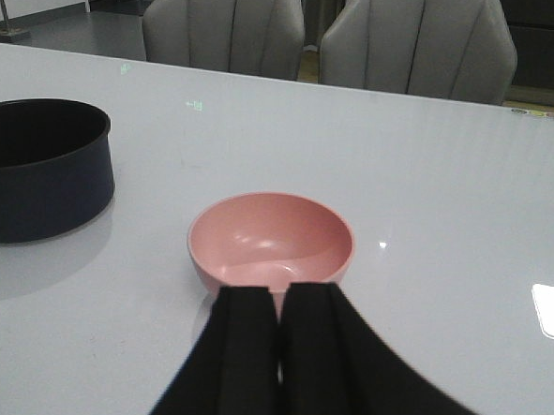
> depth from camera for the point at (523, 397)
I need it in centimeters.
33 cm
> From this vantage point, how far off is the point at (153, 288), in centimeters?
40 cm
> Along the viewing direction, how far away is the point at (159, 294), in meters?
0.40 m
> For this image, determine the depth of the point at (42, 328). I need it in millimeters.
360 mm
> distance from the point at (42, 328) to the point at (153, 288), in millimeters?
89 mm
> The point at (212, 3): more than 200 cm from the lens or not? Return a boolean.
false
